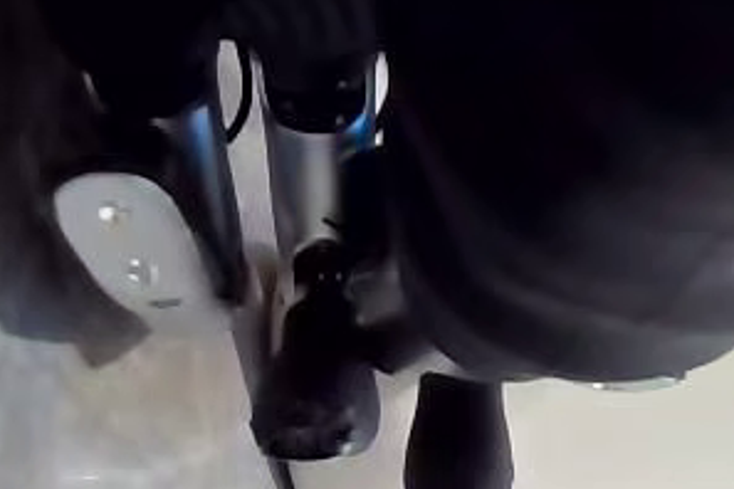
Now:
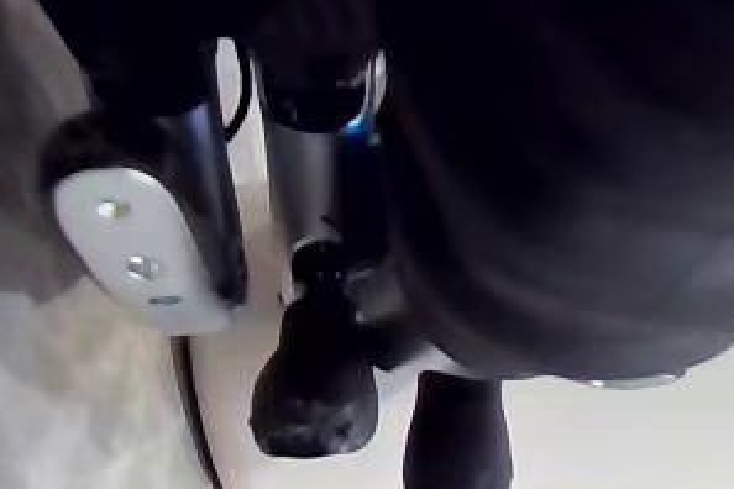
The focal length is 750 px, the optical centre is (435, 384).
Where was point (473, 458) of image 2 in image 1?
on the gripper
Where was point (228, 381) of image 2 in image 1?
hidden
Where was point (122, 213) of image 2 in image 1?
on the gripper
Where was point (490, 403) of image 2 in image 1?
on the gripper
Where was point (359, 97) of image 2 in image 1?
on the gripper
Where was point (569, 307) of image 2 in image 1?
on the gripper
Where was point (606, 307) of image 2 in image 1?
on the gripper
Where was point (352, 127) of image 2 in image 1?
on the gripper
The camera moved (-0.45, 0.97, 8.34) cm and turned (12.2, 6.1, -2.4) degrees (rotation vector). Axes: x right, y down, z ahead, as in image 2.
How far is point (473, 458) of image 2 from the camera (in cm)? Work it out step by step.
Same point in image 1: it moves with the camera, so can't triangulate
Depth ≈ 11.9 cm
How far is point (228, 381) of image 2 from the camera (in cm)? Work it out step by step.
Same point in image 1: hidden, so can't triangulate
Depth ≈ 15.7 cm
